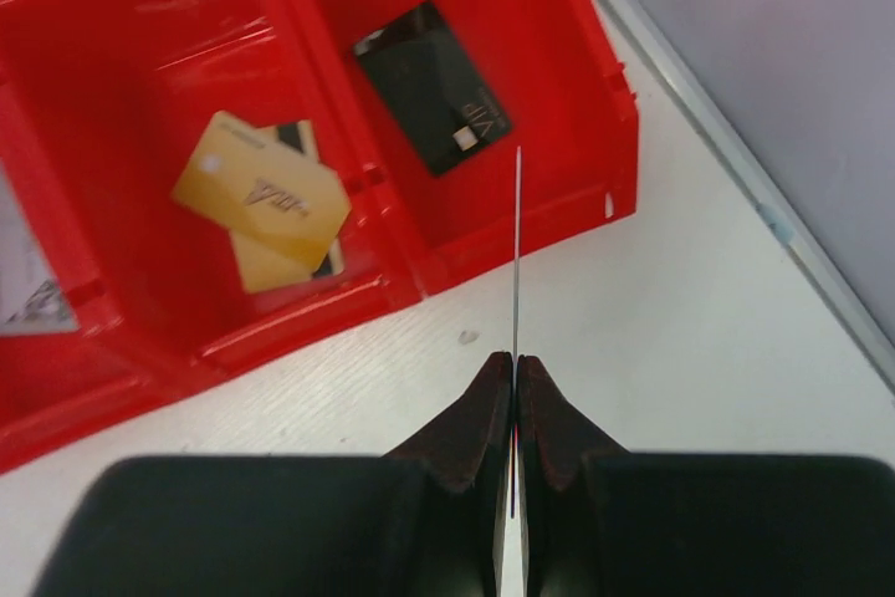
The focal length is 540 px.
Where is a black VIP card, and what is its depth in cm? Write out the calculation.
Pixel: (444, 106)
Endpoints: (393, 113), (471, 62)
Span in pixels = √((471 − 393)² + (113 − 62)²) = 93 px
Real span ≈ 5.2 cm
Distance = focal length × real span ÷ span in pixels = 540 × 5.2 ÷ 93 = 30.2 cm
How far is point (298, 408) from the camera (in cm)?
30.5
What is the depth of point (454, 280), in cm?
27.5
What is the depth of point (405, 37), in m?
0.295
